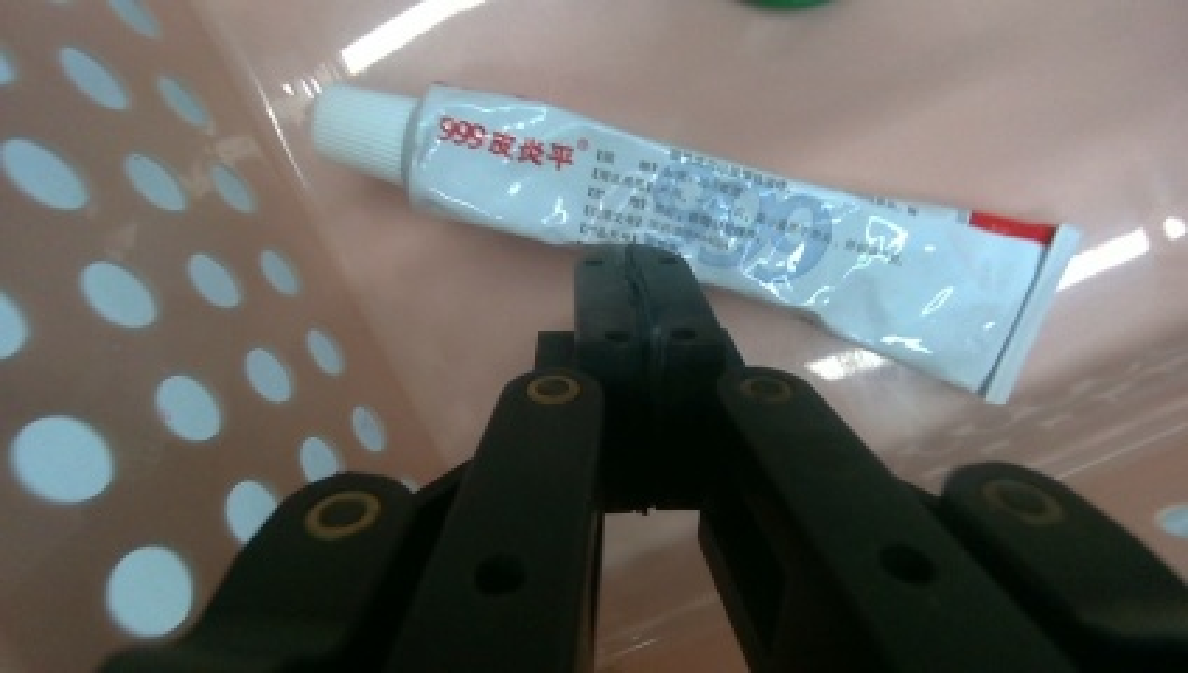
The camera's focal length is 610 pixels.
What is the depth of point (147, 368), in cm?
6.9
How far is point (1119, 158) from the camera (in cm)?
11.2
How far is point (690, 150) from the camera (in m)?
0.108
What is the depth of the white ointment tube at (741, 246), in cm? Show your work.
True span ≈ 14.0 cm
Endpoints: (314, 147), (1043, 317)
Span in the image = √((1043 − 314)² + (317 − 147)²) = 749 px
Distance from the camera = focal length × true span ÷ span in the image = 610 × 14.0 ÷ 749 = 11.4 cm
